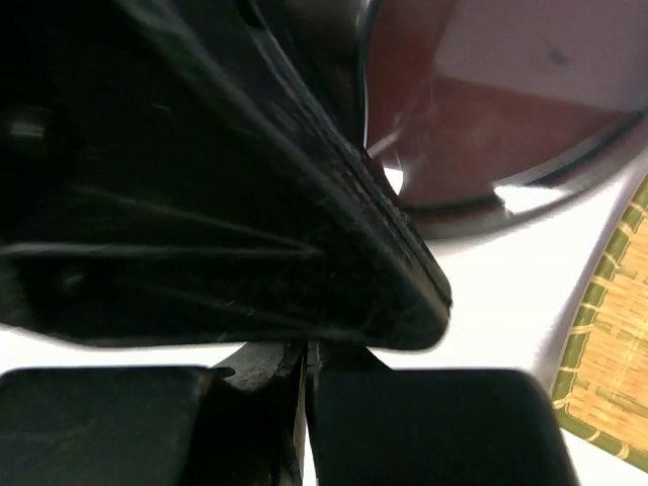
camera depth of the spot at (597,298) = 0.23 meters
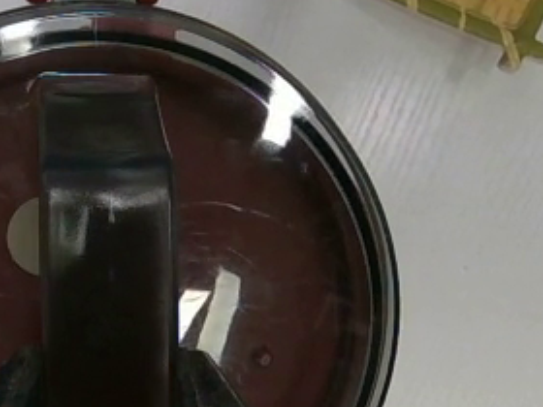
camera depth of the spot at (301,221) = 0.18 meters
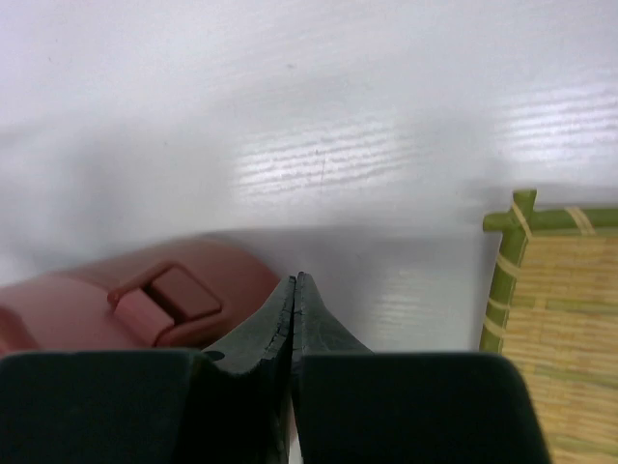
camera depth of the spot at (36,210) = 0.31 meters
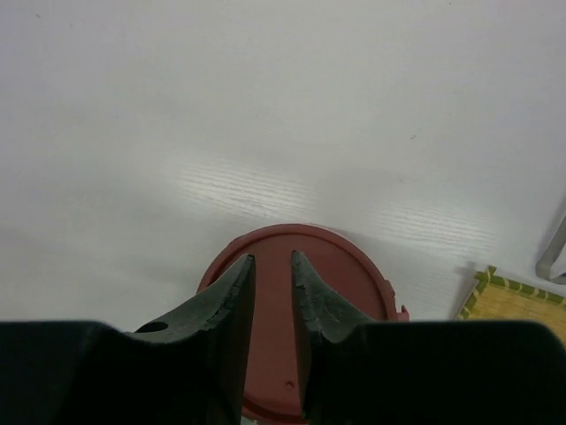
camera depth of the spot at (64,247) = 0.45 meters
